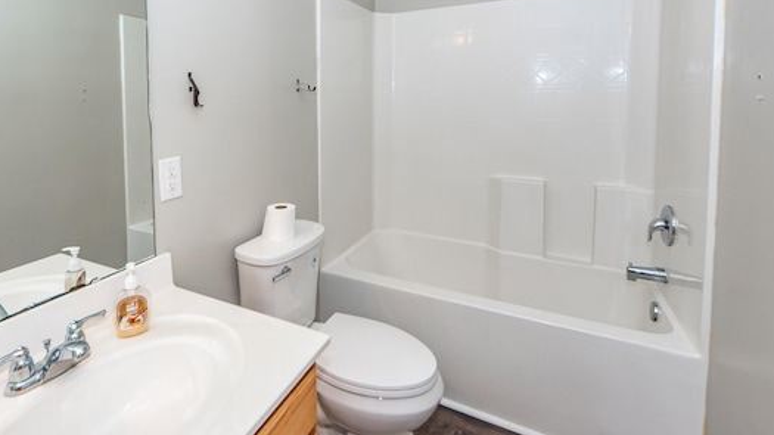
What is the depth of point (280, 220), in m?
1.589
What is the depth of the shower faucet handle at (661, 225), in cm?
176.7
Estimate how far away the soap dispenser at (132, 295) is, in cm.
102.0
